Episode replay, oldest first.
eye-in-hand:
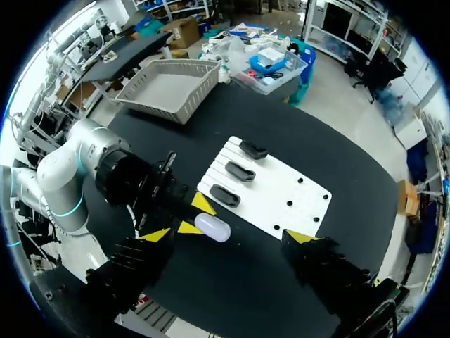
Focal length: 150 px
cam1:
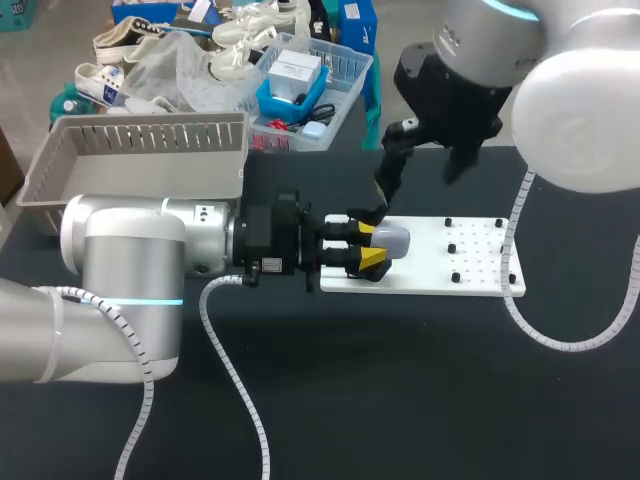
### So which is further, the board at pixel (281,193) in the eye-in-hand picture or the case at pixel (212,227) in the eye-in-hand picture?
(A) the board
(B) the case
(A) the board

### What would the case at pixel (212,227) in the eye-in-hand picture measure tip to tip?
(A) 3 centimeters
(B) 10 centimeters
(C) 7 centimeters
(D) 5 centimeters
(D) 5 centimeters

